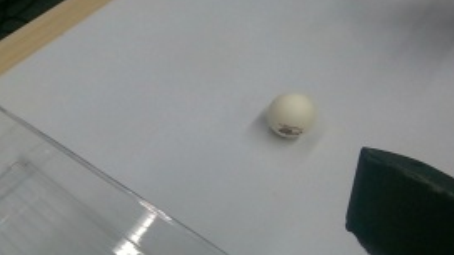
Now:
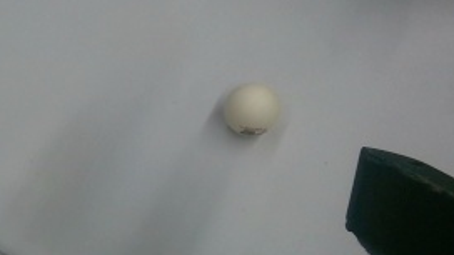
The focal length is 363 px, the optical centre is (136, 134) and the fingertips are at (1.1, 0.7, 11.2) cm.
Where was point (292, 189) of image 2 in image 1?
[322, 184]
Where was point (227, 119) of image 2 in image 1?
[269, 121]
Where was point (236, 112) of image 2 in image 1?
[276, 113]
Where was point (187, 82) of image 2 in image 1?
[238, 94]
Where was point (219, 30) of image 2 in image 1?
[271, 61]
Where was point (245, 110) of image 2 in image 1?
[284, 110]
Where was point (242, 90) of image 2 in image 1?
[285, 96]
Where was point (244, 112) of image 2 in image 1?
[283, 112]
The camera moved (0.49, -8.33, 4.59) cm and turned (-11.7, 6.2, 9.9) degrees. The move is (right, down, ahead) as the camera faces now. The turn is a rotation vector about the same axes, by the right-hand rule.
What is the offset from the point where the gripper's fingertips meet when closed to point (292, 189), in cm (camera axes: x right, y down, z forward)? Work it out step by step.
Match in image 1: (322, 184)
Lens distortion: small
Without the rotation = (322, 184) rotated by (11.7, -6.2, -9.9) degrees = (274, 81)
Parallax in y = 81 − 189 = -108 px
Pixels from centre = 81 − 134 = -53 px
Depth = (focal length × move down − pixels from centre × move ahead) / parallax = (363 × (-8.33) − (-53) × 4.59) / (-108) = (-3023.79 − (-243.27)) / (-108) = -2780.52 / (-108) = 25.7 cm
Right of the camera = (x − centre x) × depth / focal length = (292 − 136) × 25.7 / 363 = 11.0 cm
Down from the camera = (y − centre y) × depth / focal length = (189 − 134) × 25.7 / 363 = 3.9 cm
From the fingertips = (right, down, depth) − fingertips = (11.0, 3.9, 25.7) − (1.1, 0.7, 11.2) = (9.9, 3.2, 14.5) cm
Between the fingers? no
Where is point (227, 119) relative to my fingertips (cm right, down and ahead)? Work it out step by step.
Match in image 1: (269, 121)
Lens distortion: small
Without the rotation = (269, 121) rotated by (11.7, -6.2, -9.9) degrees = (219, 27)
Parallax in y = 27 − 119 = -92 px
Pixels from centre = 27 − 134 = -107 px
Depth = (focal length × move down − pixels from centre × move ahead) / parallax = (363 × (-8.33) − (-107) × 4.59) / (-92) = (-3023.79 − (-491.13)) / (-92) = -2532.66 / (-92) = 27.5 cm
Right of the camera = (x − centre x) × depth / focal length = (227 − 136) × 27.5 / 363 = 6.9 cm
Down from the camera = (y − centre y) × depth / focal length = (119 − 134) × 27.5 / 363 = -1.1 cm
From the fingertips = (right, down, depth) − fingertips = (6.9, -1.1, 27.5) − (1.1, 0.7, 11.2) = (5.8, -1.8, 16.3) cm
Between the fingers? no
